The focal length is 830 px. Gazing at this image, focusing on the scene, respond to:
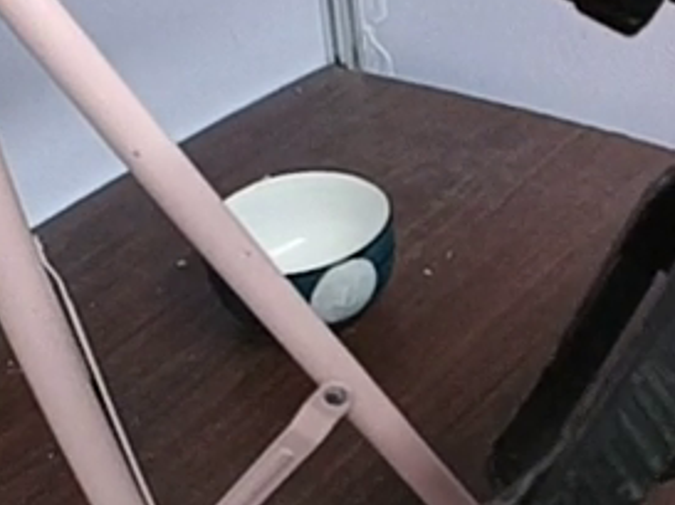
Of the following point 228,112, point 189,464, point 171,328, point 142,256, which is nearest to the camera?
point 189,464

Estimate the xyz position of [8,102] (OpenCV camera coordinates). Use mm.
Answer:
(-267, -126, 641)

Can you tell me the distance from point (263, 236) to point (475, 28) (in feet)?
1.344

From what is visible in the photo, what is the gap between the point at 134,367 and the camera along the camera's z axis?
1.604 ft

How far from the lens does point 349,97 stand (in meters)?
0.788

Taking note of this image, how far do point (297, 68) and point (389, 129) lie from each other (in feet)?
0.673

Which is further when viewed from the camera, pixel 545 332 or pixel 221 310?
pixel 221 310

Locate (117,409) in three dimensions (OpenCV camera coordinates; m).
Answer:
(-0.126, 0.086, 0.458)

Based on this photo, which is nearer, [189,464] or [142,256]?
[189,464]

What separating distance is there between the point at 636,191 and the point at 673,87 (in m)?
0.158

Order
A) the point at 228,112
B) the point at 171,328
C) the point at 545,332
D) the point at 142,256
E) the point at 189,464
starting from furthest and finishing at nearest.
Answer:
the point at 228,112, the point at 142,256, the point at 171,328, the point at 545,332, the point at 189,464

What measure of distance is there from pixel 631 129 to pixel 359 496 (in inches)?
19.26

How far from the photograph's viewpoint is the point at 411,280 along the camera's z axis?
52.3cm

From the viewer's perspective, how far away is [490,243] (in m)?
0.549

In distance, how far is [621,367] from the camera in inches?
3.36

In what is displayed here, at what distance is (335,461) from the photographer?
40.4cm

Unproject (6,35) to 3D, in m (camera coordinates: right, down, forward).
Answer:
(-0.265, -0.178, 0.625)

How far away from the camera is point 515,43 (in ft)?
2.563

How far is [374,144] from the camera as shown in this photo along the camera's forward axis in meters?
0.693

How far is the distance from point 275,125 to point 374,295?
1.076ft

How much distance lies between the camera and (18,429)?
0.457 m

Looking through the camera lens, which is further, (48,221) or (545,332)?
(48,221)

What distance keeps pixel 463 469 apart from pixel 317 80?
20.70 inches
